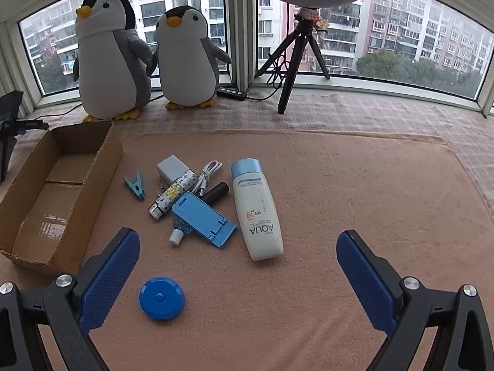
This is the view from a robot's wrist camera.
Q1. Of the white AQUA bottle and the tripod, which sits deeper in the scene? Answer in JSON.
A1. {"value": "tripod"}

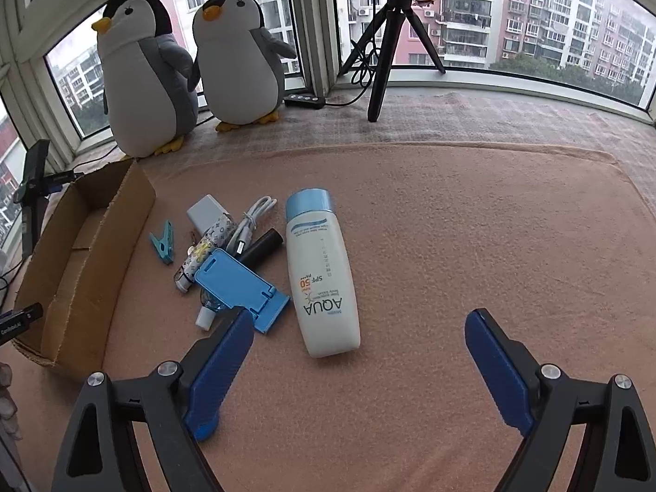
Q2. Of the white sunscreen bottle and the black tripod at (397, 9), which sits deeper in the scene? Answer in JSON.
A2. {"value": "black tripod"}

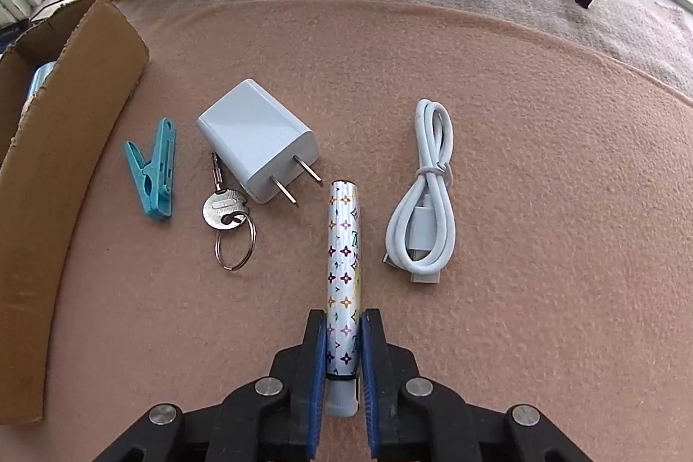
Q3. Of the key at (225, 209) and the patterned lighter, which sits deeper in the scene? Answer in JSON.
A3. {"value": "key"}

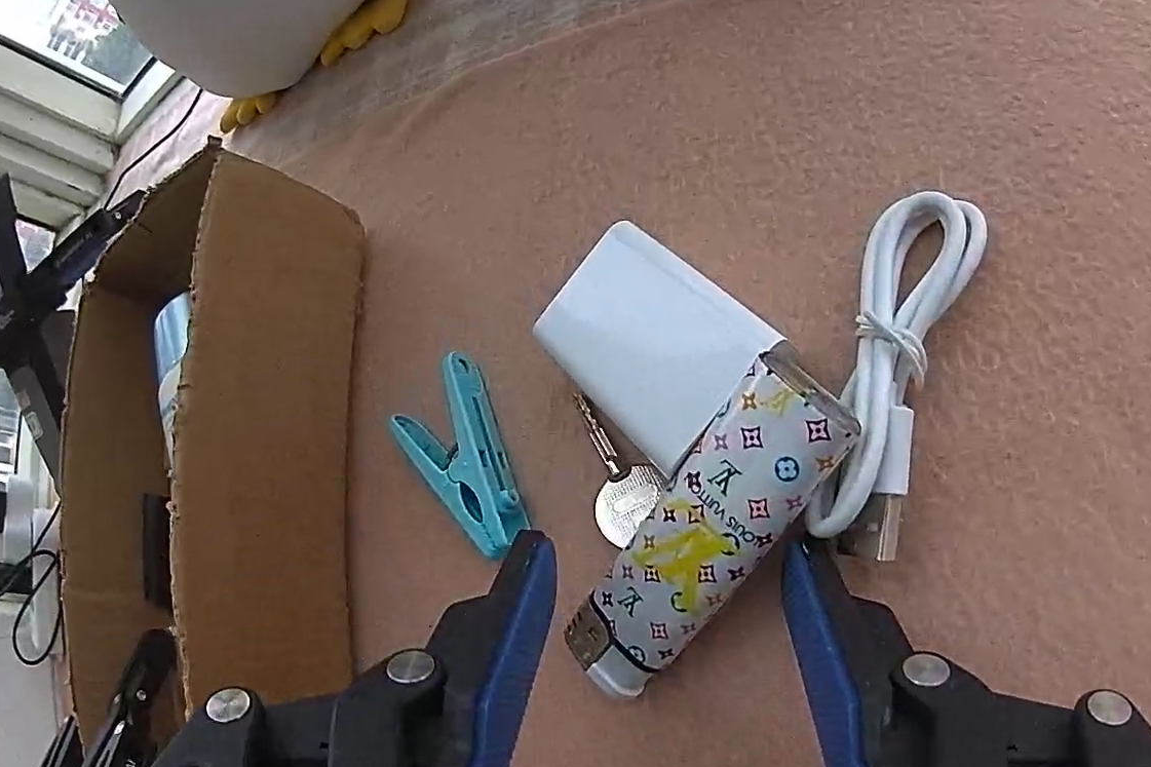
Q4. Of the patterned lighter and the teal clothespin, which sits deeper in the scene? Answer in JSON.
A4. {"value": "teal clothespin"}

